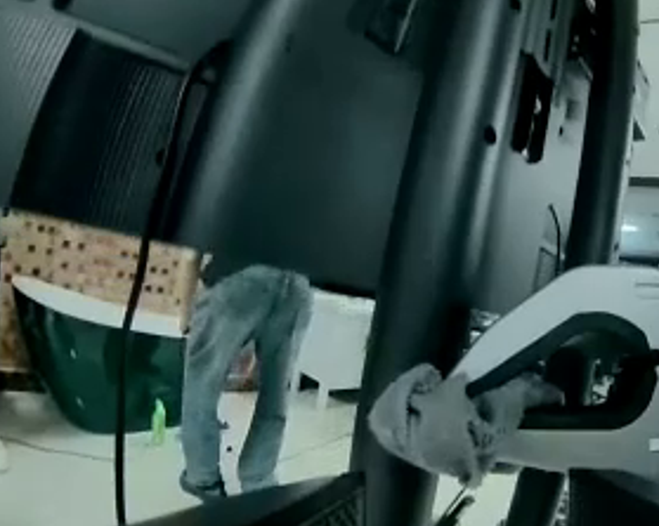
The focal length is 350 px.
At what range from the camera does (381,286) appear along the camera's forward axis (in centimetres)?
17.3

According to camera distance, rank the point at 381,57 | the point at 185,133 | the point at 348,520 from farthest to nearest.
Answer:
the point at 381,57, the point at 185,133, the point at 348,520

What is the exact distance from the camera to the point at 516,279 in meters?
0.34

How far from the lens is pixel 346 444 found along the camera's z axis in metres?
2.09

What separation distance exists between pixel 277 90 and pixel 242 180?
0.196 ft

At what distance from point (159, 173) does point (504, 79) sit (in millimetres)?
195

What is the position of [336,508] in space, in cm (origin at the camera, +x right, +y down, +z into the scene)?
(-0.2, 5.6, 7.4)

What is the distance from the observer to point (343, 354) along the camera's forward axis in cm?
275.0

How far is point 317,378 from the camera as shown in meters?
2.76

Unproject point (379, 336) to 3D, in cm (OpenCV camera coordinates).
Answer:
(2.2, 3.5, 16.8)

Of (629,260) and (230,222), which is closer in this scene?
(230,222)

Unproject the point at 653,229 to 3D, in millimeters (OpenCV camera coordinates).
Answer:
(3059, -427, 2512)

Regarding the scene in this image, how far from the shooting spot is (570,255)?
0.919 feet

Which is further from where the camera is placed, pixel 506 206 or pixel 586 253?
pixel 506 206

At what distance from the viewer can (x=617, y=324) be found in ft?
0.36

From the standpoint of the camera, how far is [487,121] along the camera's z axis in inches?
6.29

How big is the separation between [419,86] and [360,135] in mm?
72

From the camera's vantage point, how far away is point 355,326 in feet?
9.27

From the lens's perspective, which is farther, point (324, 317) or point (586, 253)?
point (324, 317)

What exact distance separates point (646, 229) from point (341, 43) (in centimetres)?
382.7

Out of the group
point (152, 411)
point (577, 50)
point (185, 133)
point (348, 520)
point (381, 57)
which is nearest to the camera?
point (348, 520)

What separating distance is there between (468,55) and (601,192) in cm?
21.1

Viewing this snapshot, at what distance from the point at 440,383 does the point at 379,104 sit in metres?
0.20
